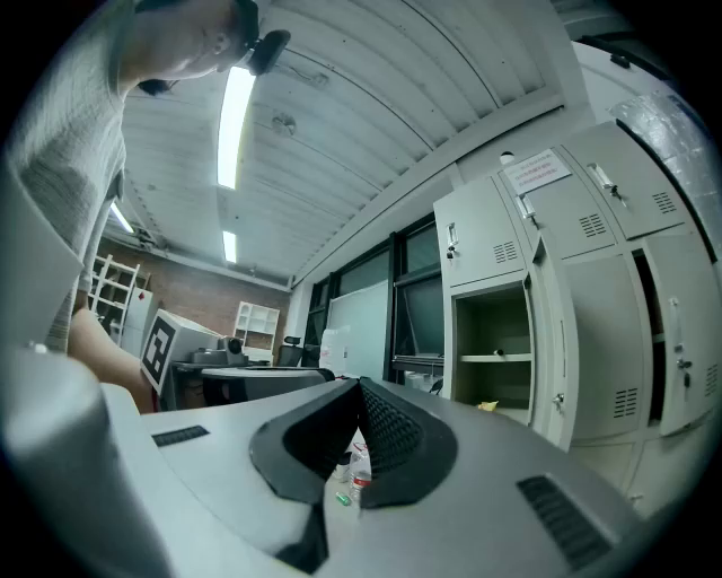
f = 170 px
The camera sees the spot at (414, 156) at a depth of 1.4 metres.
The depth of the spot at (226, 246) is 2.4 metres.
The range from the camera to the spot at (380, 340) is 1.9 metres.
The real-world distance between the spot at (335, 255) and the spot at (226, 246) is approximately 1.9 metres.
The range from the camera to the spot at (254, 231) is 2.6 metres.
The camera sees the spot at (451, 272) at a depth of 0.6 metres.
